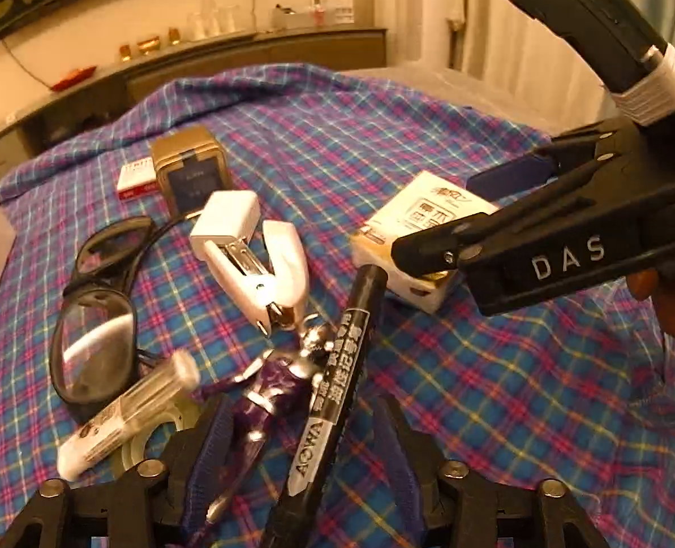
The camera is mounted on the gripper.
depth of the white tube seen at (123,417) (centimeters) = 11.0
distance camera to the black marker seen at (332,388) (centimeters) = 12.0
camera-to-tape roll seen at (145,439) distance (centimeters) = 11.4
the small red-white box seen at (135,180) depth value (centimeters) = 24.7
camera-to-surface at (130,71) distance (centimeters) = 99.4
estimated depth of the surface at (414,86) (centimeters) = 46.2
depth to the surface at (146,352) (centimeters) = 15.4
